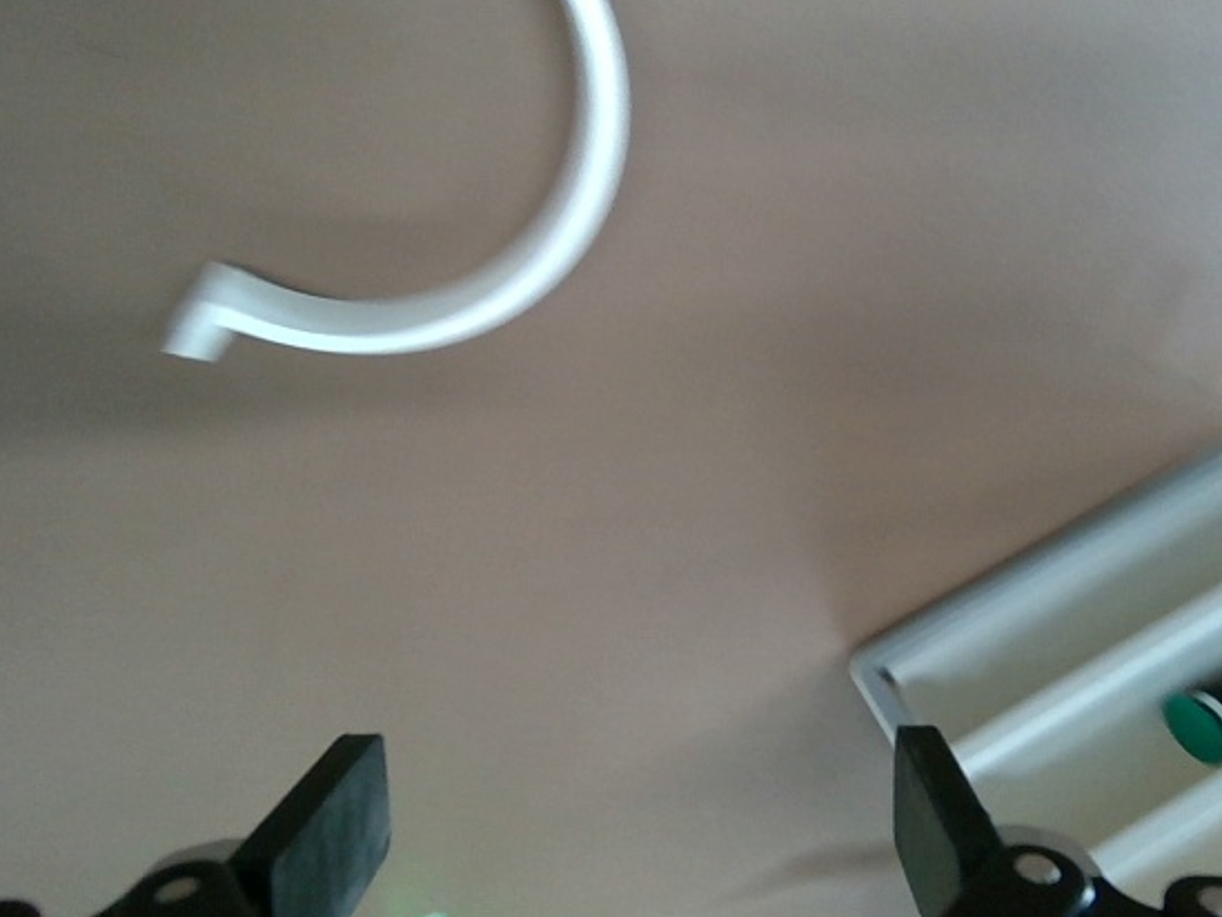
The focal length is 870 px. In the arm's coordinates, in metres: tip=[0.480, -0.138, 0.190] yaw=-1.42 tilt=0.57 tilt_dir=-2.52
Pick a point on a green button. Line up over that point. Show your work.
Green button: pixel (1207, 722)
Where the gripper would land: (517, 312)
Error right in the picture ≈ 0.302 m
Error up in the picture ≈ -0.228 m
Picture right, in the arm's axes = (cos(yaw), sin(yaw)) = (cos(-1.42), sin(-1.42)) = (0.150, -0.989)
Picture up, in the arm's axes = (-sin(yaw), cos(yaw)) = (0.989, 0.150)
Move = error right × picture right + error up × picture up = 0.302 × (0.150, -0.989) + (-0.228) × (0.989, 0.150) = (-0.180, -0.333) m
Goal = tip + move = (0.480, -0.138) + (-0.180, -0.333) = (0.300, -0.471) m
Distance to move = √((-0.180)² + (-0.333)²) = 0.379 m
Lined up to begin with (within 0.02 m)? 0.379 ≥ 0.02, so no
